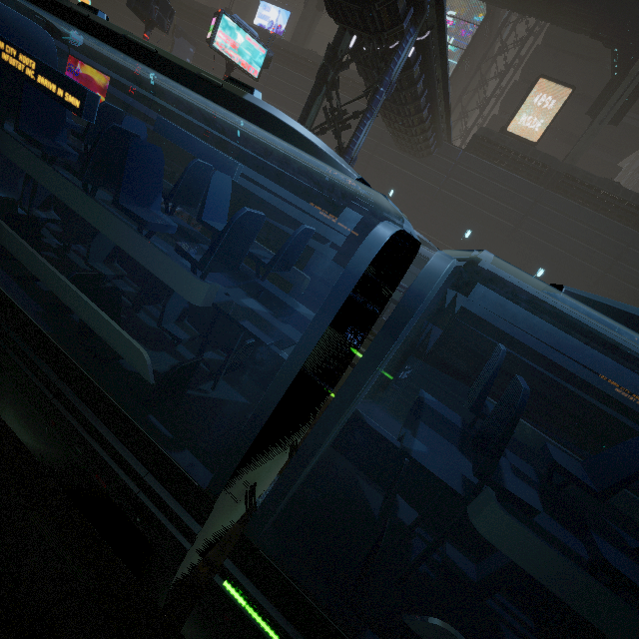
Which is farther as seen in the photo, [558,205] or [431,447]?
[558,205]

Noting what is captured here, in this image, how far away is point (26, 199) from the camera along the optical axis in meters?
6.15

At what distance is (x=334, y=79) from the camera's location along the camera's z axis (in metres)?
13.6

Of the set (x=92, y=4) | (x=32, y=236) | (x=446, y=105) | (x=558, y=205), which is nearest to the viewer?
(x=32, y=236)

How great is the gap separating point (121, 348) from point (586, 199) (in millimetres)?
27540

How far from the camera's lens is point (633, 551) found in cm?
239

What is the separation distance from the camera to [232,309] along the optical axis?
3297 millimetres

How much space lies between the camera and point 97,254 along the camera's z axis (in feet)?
18.6

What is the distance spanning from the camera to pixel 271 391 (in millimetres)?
2469

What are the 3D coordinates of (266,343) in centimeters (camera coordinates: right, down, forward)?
(-51, 23, 303)

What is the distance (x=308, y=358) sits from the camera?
241cm

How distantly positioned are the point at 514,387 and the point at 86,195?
4249 mm

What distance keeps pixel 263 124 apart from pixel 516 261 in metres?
24.2

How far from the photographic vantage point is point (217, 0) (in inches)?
1786

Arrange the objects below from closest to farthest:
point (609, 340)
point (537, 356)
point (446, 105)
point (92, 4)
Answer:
point (609, 340)
point (446, 105)
point (537, 356)
point (92, 4)

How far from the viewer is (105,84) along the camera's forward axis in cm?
3544

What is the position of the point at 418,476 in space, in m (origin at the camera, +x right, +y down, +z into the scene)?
(1.45, 2.29, 4.66)

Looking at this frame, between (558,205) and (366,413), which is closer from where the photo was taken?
(366,413)

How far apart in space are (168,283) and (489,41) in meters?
45.9

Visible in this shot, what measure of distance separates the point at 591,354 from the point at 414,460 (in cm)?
2557

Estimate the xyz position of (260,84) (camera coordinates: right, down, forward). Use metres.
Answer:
(-5.23, -20.70, 28.12)

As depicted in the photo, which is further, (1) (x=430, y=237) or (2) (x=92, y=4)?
(2) (x=92, y=4)

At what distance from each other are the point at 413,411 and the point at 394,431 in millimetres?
6116
